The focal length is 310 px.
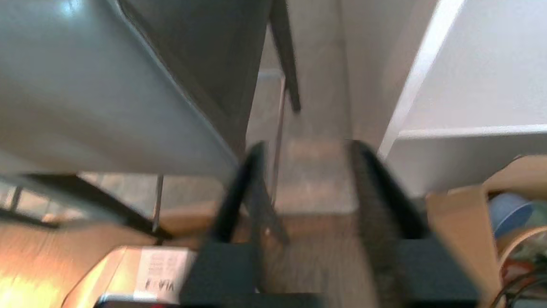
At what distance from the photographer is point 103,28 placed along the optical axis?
15.5 centimetres

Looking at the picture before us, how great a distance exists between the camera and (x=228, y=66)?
0.369 meters

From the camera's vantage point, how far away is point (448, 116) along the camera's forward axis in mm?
417

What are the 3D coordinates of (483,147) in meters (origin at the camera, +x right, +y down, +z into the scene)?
(0.323, -0.010, 0.458)

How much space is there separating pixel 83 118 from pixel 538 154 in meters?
0.627

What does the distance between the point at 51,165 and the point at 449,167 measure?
1.983ft

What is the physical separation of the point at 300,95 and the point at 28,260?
978 millimetres

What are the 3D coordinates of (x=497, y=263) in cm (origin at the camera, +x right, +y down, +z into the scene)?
(41.8, 20.4, 54.5)

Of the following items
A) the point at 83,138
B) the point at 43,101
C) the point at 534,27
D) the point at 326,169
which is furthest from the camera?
the point at 326,169

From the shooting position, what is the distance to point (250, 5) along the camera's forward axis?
41.3 cm

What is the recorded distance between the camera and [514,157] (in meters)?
0.494

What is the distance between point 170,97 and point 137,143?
90 millimetres

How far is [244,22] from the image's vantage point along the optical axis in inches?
15.78

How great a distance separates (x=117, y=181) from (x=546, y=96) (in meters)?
1.077

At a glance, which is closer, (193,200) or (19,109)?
(19,109)

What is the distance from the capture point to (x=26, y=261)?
93.7cm

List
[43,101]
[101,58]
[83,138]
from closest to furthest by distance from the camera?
[101,58]
[43,101]
[83,138]

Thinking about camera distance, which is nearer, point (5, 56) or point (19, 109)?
point (5, 56)

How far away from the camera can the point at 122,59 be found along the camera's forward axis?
175 millimetres

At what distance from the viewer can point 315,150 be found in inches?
36.38

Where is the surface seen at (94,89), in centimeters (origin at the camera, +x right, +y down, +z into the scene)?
(-11.6, -4.2, 20.3)

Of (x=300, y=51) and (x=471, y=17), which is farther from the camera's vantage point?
(x=300, y=51)

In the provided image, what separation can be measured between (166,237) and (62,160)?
1.929 ft
